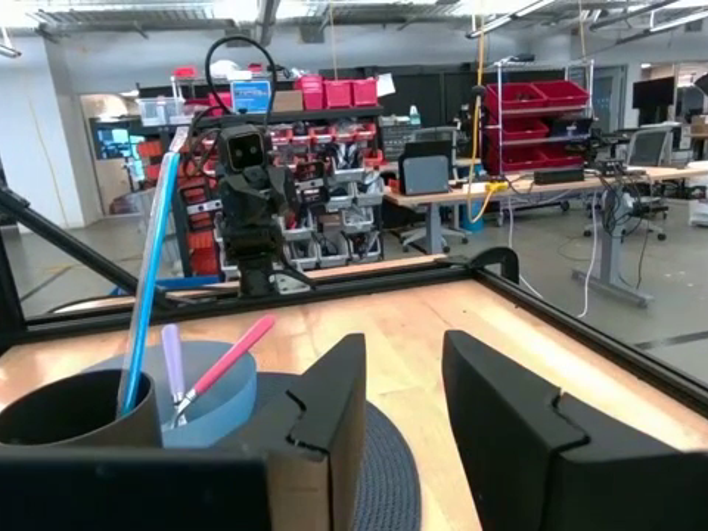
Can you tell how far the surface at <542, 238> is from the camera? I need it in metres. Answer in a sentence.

I'd estimate 4.33 m.

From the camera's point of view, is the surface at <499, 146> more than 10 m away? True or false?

false

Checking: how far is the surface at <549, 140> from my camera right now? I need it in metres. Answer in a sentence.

It's 4.66 m away.

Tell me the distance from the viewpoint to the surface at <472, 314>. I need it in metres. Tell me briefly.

Estimated at 0.66 m.

